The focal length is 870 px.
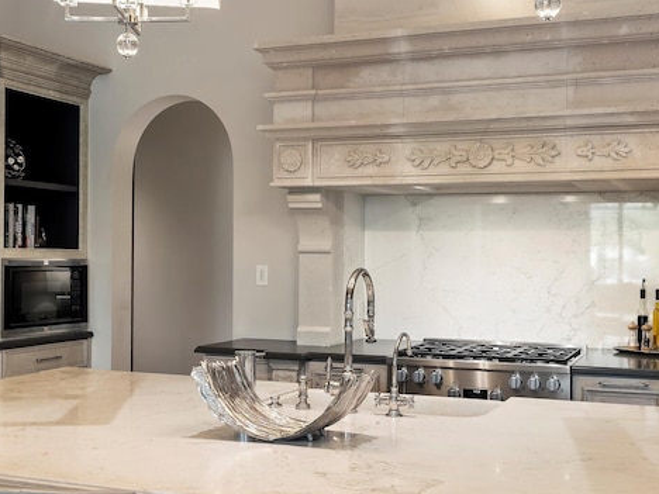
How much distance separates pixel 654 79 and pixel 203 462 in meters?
2.71

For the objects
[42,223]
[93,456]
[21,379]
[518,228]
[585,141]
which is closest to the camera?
[93,456]

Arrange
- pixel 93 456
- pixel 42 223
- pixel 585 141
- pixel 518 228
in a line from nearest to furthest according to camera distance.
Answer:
1. pixel 93 456
2. pixel 585 141
3. pixel 518 228
4. pixel 42 223

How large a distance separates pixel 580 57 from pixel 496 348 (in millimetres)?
1423

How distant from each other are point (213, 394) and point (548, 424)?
0.84m

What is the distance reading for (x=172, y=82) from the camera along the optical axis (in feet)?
16.6

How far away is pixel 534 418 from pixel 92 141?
3.73 meters

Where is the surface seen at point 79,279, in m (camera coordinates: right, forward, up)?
(-1.47, 5.12, -0.19)

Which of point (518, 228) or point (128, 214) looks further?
point (128, 214)

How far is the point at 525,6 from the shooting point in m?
4.19

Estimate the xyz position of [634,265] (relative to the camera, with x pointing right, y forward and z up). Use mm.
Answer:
(1481, 4186, -89)

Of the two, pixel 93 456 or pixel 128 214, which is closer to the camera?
pixel 93 456

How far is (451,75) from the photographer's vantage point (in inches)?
156

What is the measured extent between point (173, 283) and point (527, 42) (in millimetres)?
3783

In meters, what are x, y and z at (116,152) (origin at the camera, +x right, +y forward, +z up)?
(-1.27, 5.20, 0.56)

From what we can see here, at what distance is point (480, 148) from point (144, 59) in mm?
2260

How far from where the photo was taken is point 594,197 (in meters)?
4.26

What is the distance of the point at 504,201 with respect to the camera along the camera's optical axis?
4438 millimetres

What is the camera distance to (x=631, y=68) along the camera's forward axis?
3.69 meters

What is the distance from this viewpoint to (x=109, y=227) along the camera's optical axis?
5.19 meters

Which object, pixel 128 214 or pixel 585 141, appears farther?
pixel 128 214

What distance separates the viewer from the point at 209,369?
2137mm

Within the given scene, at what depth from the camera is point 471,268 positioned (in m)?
4.50
